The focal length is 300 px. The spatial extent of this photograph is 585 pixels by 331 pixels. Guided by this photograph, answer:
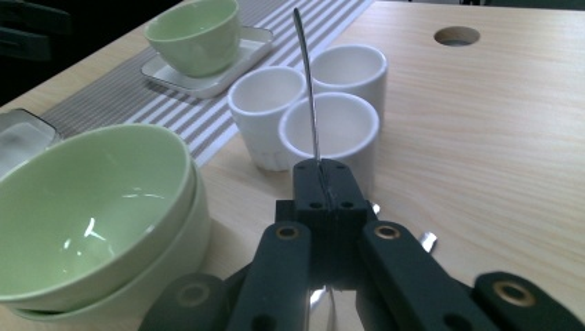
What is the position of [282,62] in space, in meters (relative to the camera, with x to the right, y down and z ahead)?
(-0.013, -0.132, 0.387)

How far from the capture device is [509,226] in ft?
0.642

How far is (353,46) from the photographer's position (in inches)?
9.70

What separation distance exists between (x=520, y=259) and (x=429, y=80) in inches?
7.63

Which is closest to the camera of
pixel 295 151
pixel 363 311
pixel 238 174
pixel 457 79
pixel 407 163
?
pixel 363 311

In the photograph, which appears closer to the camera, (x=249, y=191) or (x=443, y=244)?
(x=443, y=244)

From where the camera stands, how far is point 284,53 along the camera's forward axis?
401 mm

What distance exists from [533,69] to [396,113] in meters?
0.145

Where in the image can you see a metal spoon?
(308, 83)

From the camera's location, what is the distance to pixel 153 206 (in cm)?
22.9

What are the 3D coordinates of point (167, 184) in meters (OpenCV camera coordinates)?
(-0.092, 0.014, 0.221)

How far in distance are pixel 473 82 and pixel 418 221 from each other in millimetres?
175

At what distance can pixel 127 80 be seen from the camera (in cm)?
43.5

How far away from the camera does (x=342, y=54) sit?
252 millimetres

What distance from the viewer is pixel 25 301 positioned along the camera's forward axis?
0.427 feet

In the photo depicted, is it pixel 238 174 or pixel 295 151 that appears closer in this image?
pixel 295 151

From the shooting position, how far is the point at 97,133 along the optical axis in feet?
0.676

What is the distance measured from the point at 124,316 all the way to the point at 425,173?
8.69 inches
